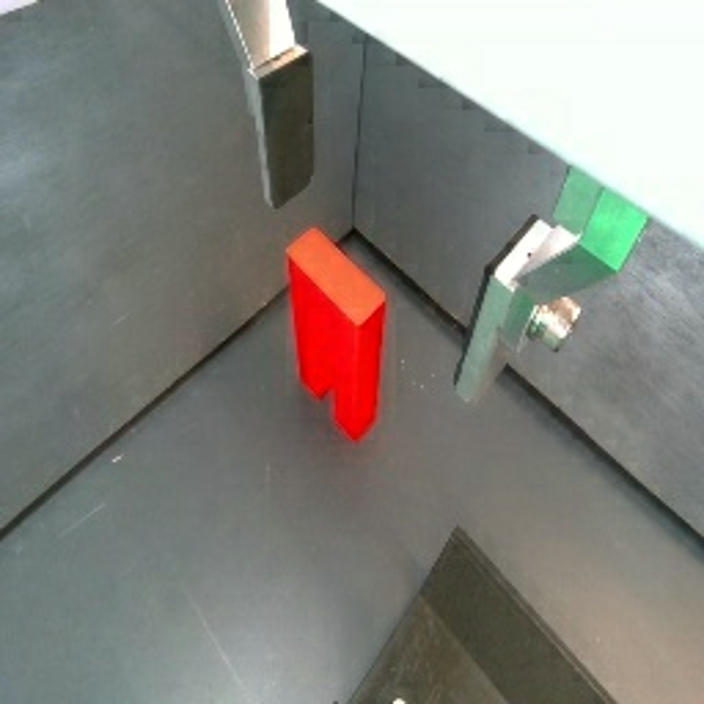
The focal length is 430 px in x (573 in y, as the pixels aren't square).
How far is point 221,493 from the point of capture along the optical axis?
11.73 inches

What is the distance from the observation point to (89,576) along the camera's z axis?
27.2 cm

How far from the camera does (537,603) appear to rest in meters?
0.265

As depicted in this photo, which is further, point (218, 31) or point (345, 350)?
point (218, 31)

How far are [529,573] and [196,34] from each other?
1.233ft

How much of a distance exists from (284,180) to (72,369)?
22.5cm

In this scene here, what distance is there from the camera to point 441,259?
1.191 ft

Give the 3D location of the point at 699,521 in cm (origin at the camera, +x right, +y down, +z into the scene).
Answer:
(22.9, 8.0, 27.4)

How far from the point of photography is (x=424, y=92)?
36.7 centimetres

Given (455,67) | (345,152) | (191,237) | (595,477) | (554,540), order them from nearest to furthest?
(455,67) < (554,540) < (595,477) < (191,237) < (345,152)

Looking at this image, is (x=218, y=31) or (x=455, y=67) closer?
(x=455, y=67)

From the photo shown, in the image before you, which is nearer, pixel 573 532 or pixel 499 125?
pixel 573 532

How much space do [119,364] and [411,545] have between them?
226 millimetres

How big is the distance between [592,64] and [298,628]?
0.258m

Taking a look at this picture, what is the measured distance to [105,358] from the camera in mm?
305

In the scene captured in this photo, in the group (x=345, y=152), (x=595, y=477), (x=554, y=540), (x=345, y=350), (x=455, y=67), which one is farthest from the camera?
(x=345, y=152)

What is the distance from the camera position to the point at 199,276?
1.105 feet

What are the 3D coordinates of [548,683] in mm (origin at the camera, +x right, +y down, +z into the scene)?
(107, 128, 222)

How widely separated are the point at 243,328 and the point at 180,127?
0.126 meters

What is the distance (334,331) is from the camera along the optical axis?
0.853ft

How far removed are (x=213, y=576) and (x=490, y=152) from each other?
0.311m

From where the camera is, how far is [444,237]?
1.188 feet

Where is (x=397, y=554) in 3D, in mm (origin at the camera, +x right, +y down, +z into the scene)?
(35, 97, 279)
